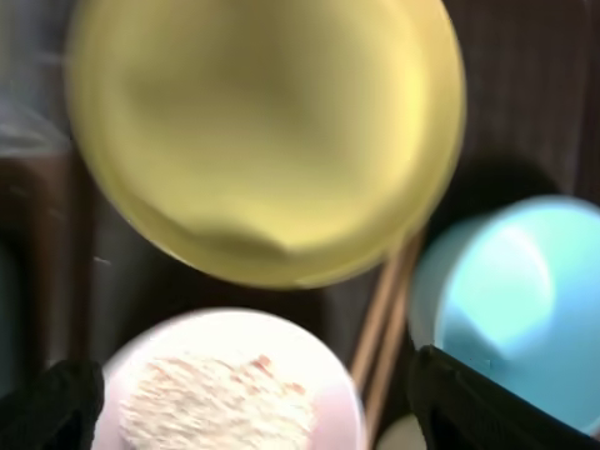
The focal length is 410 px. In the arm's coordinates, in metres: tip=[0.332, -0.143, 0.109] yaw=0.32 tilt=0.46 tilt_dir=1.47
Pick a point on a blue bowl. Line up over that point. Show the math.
Blue bowl: pixel (531, 289)
Going straight down, the gripper lands at: (207, 283)
Gap right in the image ~ 0.189 m
Gap up in the image ~ -0.008 m
Image right, in the arm's axes = (cos(yaw), sin(yaw)) = (cos(0.32), sin(0.32)) = (0.949, 0.315)
Image up, in the arm's axes = (-sin(yaw), cos(yaw)) = (-0.315, 0.949)
Move = gap right * image right + gap up * image up = 0.189 * (0.949, 0.315) + (-0.008) * (-0.315, 0.949) = (0.182, 0.052) m
Goal = tip + move = (0.332, -0.143) + (0.182, 0.052) = (0.514, -0.091) m
Distance to move = sqrt(0.182**2 + 0.052**2) = 0.189 m
Lined up already (within 0.02 m)? 0.189 >= 0.02, so no
